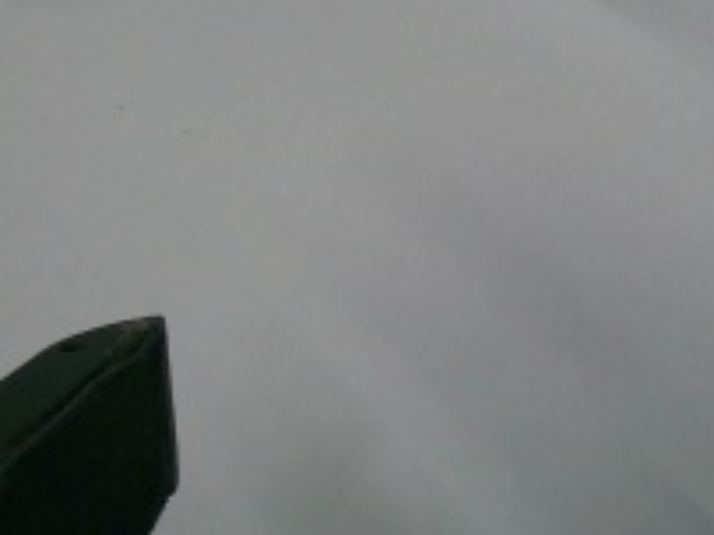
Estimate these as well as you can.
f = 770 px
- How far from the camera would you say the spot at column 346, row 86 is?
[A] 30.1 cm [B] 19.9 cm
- B
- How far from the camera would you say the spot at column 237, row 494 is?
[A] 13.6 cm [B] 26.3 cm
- A
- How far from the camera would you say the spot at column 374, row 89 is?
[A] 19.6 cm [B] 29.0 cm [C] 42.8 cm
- A
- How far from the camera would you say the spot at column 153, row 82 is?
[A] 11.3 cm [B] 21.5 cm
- B
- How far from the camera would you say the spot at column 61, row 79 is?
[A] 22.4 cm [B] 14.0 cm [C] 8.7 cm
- A
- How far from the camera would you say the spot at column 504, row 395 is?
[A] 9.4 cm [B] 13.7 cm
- B
